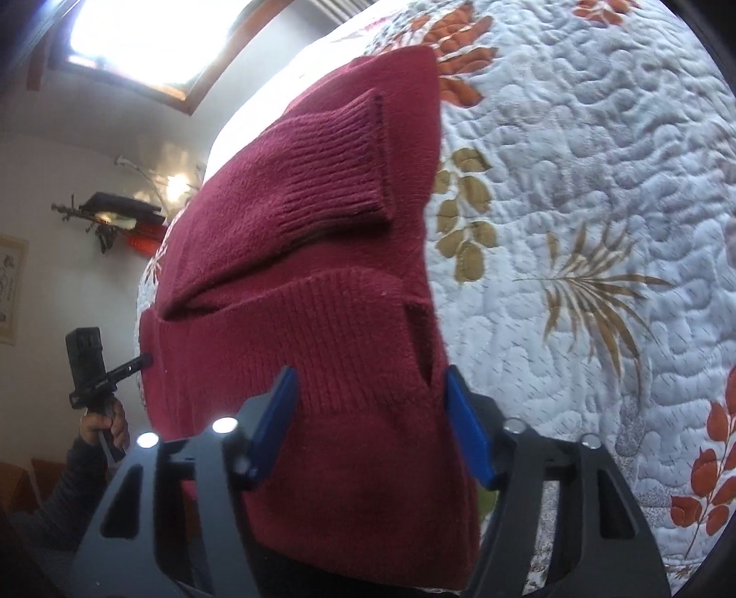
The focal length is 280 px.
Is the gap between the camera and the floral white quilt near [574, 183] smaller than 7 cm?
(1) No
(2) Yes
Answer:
1
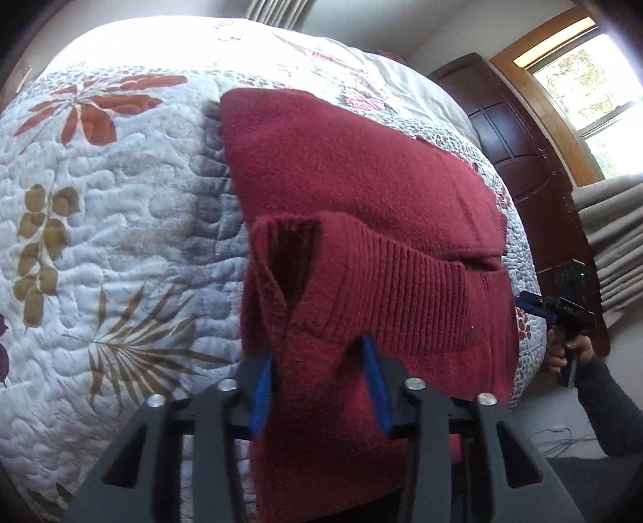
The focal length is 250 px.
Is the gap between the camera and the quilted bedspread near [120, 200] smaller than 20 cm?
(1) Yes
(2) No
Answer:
1
